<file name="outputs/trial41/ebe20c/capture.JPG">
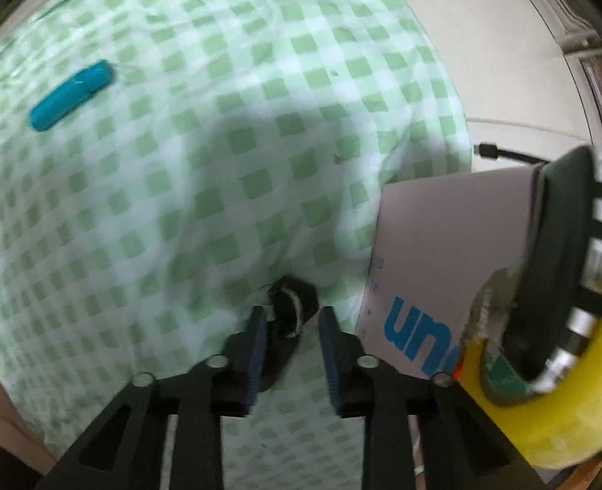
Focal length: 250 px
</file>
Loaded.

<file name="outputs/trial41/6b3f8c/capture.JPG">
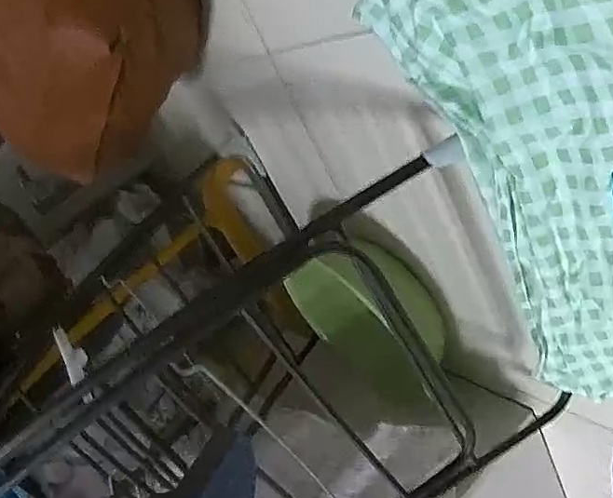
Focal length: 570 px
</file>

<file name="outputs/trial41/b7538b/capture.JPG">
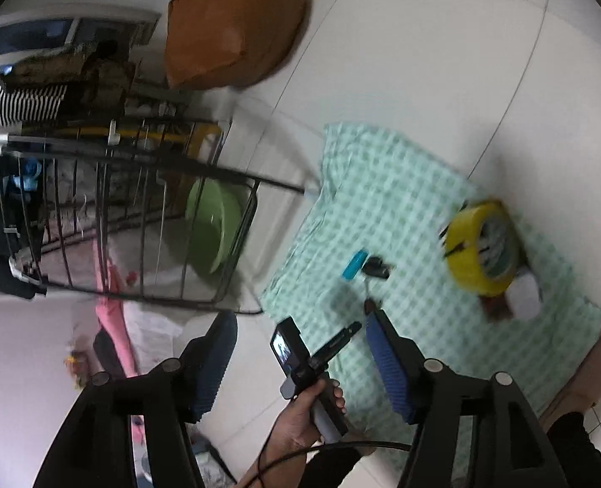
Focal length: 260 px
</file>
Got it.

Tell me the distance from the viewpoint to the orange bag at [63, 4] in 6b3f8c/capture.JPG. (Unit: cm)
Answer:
64.8cm
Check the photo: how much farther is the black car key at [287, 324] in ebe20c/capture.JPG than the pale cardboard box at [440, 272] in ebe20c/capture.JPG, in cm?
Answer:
5.1cm
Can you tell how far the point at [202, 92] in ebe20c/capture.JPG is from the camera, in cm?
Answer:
12.2cm
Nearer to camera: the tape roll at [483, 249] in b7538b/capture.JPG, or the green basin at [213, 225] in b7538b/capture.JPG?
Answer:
The tape roll
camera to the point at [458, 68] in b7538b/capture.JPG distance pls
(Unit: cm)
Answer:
34.7cm
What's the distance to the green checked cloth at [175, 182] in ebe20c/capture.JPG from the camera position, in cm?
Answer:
12.9cm
